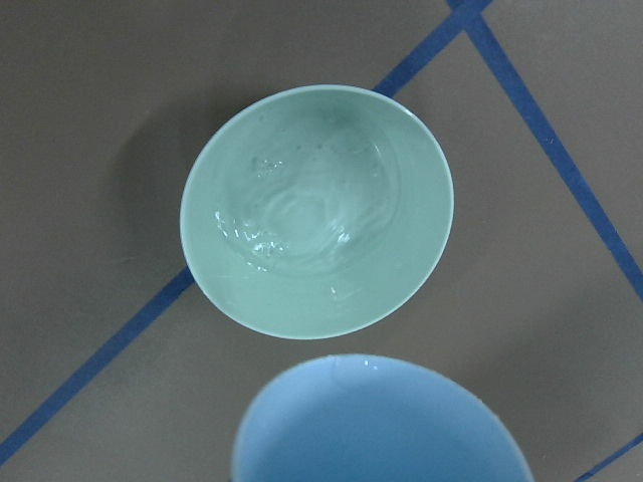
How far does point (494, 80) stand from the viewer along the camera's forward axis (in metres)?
0.23

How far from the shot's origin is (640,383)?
362 mm

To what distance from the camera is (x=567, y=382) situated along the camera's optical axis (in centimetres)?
34.5

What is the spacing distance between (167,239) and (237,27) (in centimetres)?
10.8

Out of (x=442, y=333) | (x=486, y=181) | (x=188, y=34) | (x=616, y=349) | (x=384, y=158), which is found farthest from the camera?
(x=616, y=349)

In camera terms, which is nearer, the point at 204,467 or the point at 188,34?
the point at 188,34

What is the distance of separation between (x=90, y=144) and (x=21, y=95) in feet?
0.11

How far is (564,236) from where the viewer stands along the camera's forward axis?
28.5 cm

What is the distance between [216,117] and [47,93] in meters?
0.07

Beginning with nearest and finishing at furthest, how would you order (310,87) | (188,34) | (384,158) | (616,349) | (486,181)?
(310,87) < (188,34) < (384,158) < (486,181) < (616,349)

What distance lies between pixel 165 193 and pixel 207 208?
27 mm

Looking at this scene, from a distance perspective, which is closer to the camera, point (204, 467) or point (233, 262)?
point (233, 262)

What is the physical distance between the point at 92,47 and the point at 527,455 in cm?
41.0

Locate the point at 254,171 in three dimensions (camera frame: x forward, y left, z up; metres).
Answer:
(0.226, 0.033, 0.033)

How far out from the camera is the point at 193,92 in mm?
210

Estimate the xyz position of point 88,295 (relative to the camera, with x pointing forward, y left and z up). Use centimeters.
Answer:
(24.3, 12.2, -3.0)

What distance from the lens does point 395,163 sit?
23.0cm

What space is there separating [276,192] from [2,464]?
0.24 meters

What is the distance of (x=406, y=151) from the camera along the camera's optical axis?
0.22m

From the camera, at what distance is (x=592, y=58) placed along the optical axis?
0.784ft

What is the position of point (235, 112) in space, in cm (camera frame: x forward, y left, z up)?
(21.7, 4.0, 5.9)

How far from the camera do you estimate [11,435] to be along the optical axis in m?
0.27

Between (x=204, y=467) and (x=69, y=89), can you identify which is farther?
(x=204, y=467)
